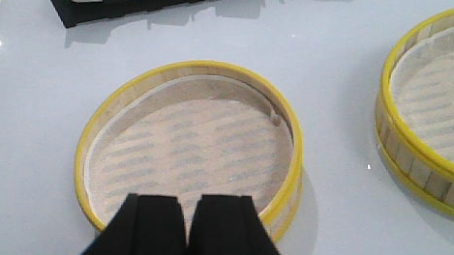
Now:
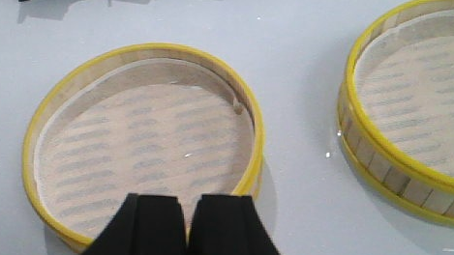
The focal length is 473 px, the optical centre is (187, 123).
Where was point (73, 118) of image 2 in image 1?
[118, 133]
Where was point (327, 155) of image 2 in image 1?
[367, 163]
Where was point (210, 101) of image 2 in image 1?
[248, 114]
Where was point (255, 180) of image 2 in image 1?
[295, 187]
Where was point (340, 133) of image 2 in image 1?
[379, 142]
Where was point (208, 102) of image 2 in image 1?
[247, 115]
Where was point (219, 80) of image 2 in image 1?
[256, 94]
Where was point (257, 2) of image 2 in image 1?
[291, 19]
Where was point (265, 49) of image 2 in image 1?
[301, 64]
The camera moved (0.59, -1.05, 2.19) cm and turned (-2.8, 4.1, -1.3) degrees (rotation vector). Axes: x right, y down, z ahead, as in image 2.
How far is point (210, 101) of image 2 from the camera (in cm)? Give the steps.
In image 1: (248, 114)
Lens distortion: small
Without the rotation = (248, 114) rotated by (2.8, -4.1, 1.3) degrees = (214, 92)
Shift in y = 92 − 101 = -9 px, too small to triangulate
Depth by eye ≈ 48.7 cm
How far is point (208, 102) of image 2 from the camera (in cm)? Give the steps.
In image 1: (247, 115)
Lens distortion: small
Without the rotation = (247, 115) rotated by (2.8, -4.1, 1.3) degrees = (213, 93)
Shift in y = 93 − 102 = -9 px, too small to triangulate
Depth by eye ≈ 48.7 cm
